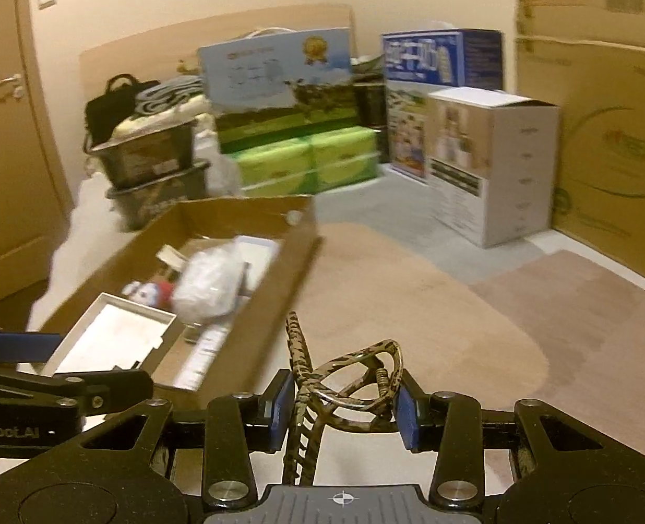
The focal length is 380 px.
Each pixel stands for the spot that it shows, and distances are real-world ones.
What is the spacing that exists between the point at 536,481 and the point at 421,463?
207 millimetres

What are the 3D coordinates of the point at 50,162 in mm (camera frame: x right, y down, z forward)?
(-1236, -467, 1418)

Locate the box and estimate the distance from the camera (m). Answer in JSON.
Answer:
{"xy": [271, 320], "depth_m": 0.361}

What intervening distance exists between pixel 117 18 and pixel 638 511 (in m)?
1.925

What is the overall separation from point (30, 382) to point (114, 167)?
2.001 ft

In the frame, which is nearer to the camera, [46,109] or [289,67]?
[289,67]

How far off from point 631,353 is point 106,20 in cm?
195.5

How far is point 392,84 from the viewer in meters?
0.658

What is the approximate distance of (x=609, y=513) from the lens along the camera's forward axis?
0.128 ft

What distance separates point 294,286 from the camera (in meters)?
0.430

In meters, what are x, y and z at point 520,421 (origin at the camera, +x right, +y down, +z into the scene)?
(0.044, 0.036, 0.075)

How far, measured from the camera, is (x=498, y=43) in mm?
482

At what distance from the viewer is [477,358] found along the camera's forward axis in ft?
1.012

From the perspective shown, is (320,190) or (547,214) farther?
(320,190)

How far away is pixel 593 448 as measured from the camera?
0.060 meters

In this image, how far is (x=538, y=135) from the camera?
413mm

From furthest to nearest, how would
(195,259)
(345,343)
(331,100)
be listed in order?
(331,100), (195,259), (345,343)

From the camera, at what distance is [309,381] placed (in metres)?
0.124
